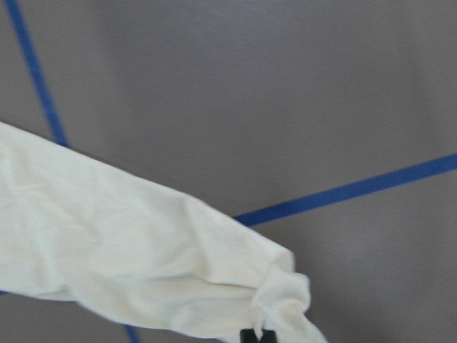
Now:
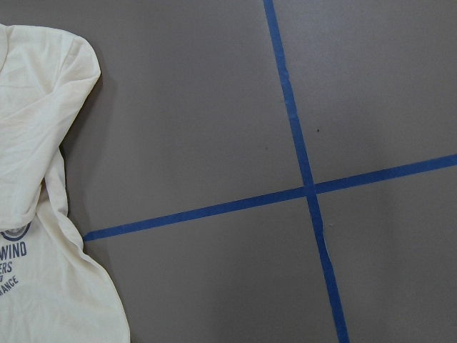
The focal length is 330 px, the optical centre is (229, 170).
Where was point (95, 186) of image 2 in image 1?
out of view
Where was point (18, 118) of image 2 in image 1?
out of view
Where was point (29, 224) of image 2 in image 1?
out of view
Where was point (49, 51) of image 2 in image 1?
out of view
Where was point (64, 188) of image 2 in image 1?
out of view
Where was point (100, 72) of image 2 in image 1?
out of view
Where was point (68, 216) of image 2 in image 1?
out of view
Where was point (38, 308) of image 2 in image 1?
out of view
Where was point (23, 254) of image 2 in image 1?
out of view
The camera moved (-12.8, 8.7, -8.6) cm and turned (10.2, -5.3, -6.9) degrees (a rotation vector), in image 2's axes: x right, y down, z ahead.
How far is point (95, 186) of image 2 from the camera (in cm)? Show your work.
Match in image 1: out of view, so can't triangulate
Depth by eye ≈ 38.9 cm
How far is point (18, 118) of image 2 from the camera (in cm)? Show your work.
Match in image 1: out of view, so can't triangulate
Depth by eye ≈ 42.1 cm
